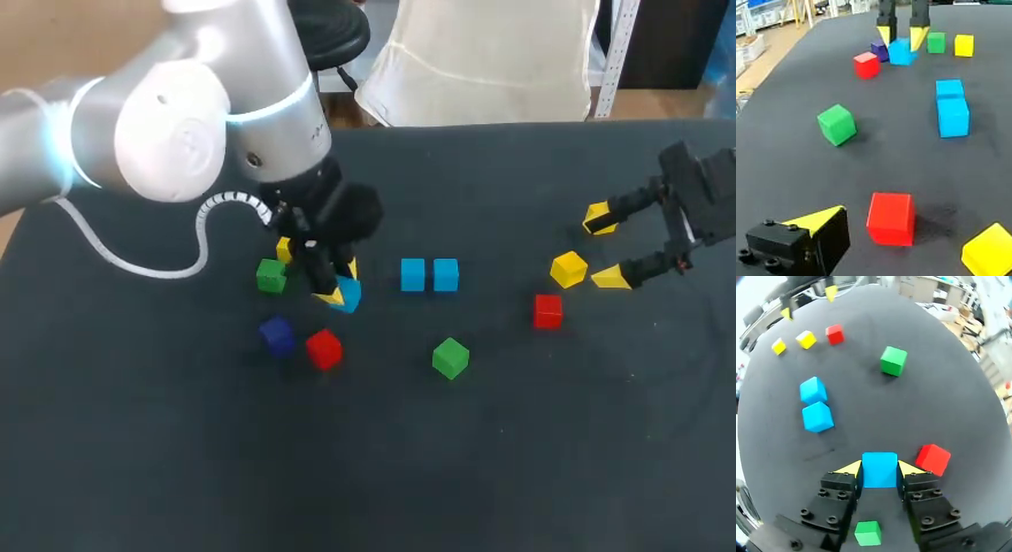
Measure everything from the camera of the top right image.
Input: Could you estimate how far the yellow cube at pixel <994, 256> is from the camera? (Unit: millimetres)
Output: Approximately 134 millimetres
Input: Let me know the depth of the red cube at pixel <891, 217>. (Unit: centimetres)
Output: Approximately 17.4 centimetres
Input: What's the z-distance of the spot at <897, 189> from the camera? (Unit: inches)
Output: Approximately 9.0 inches
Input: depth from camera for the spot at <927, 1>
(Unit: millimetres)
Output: Approximately 300 millimetres
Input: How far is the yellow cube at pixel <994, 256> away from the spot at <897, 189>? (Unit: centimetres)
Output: Approximately 11.1 centimetres
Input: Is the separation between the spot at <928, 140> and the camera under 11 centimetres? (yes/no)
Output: No
